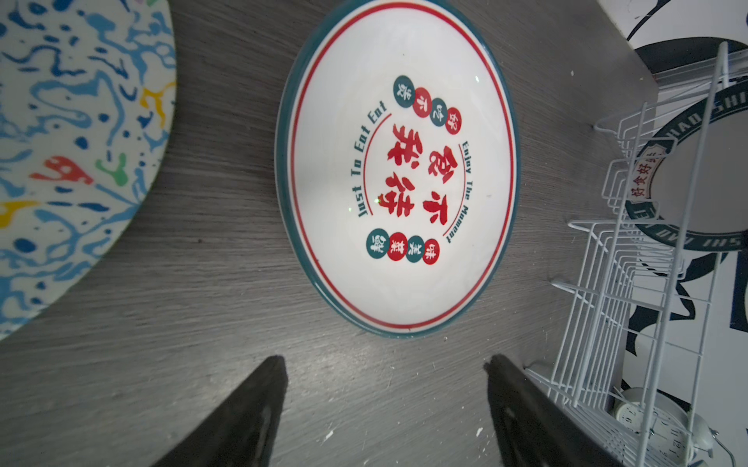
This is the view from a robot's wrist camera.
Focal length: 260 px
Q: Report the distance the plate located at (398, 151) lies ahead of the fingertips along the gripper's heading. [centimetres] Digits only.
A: 11.7
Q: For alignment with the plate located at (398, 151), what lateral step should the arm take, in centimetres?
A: 1.2 to the right
